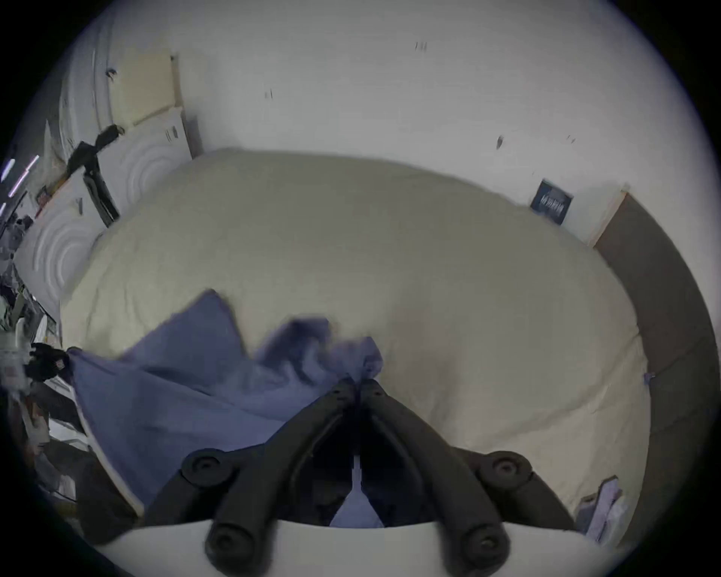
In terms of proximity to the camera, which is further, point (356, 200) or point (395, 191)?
point (395, 191)

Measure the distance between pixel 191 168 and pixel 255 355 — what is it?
1027mm

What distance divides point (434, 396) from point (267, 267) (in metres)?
0.315

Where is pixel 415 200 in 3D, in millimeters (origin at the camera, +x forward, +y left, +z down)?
(511, -143, -229)

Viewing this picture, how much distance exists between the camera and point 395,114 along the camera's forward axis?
0.605 meters

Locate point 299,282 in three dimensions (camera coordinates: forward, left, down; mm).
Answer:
(320, 94, -10)

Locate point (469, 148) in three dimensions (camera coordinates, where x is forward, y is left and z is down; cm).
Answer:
(60.5, -39.9, -51.6)

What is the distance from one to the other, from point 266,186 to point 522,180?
904mm

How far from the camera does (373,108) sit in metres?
0.609

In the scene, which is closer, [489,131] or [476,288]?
[476,288]

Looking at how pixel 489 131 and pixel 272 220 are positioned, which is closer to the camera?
pixel 272 220

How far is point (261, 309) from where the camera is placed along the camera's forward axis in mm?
286

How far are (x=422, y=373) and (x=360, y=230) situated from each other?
28.3cm

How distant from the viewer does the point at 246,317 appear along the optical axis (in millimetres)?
277

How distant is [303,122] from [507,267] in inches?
36.63

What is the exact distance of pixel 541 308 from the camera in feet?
1.028

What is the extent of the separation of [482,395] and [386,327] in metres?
0.162

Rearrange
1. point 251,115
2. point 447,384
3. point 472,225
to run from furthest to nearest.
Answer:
point 251,115 > point 472,225 > point 447,384

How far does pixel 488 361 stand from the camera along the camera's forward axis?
0.843 ft

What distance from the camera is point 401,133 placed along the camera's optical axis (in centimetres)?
65.6

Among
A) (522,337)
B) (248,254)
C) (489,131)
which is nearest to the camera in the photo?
(522,337)

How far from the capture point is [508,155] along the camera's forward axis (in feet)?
1.833

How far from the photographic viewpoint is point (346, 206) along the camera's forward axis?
0.462 m
